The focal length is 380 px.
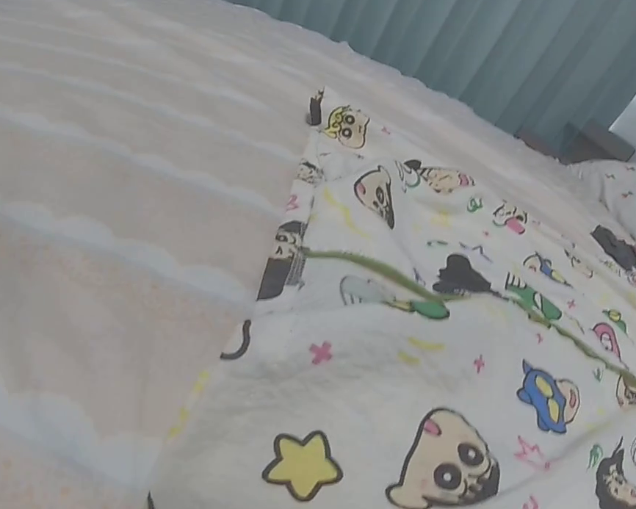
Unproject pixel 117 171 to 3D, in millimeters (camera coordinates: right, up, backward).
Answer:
(-103, 47, -187)

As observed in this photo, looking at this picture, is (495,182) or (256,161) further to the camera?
(495,182)

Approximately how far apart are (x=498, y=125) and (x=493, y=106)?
10.7cm

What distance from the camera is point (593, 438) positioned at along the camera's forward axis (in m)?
0.16

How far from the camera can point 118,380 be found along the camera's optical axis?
100 millimetres

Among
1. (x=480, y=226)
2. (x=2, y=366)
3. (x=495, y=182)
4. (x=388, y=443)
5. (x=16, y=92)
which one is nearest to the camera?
(x=2, y=366)

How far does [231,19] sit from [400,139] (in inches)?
24.84

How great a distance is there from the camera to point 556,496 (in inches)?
4.77

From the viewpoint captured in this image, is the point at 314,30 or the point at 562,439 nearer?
the point at 562,439

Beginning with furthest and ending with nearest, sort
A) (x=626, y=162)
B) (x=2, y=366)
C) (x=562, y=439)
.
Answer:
(x=626, y=162) → (x=562, y=439) → (x=2, y=366)

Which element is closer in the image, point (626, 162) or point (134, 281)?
point (134, 281)

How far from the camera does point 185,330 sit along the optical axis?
0.408ft

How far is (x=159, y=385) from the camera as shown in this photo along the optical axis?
0.10 meters

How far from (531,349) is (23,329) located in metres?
0.23

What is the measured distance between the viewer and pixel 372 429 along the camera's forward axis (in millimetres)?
116

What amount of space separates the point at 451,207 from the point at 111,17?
508mm

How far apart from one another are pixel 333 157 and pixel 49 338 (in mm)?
229

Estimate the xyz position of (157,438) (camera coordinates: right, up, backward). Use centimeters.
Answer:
(-4.4, -4.8, -9.0)

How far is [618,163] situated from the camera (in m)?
1.15

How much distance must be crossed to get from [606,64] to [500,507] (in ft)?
6.59

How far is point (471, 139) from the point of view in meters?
0.66

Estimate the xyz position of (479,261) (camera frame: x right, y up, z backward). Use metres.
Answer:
(0.109, -0.002, -0.248)

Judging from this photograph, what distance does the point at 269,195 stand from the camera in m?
0.23
